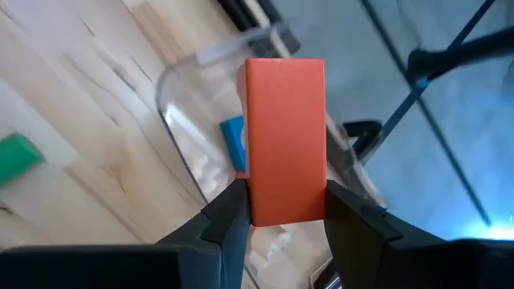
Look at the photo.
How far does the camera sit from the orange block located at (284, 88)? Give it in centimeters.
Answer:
9.1 cm
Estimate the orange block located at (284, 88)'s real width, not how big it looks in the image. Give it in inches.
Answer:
1.1 in
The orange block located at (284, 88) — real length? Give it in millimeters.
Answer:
58 mm
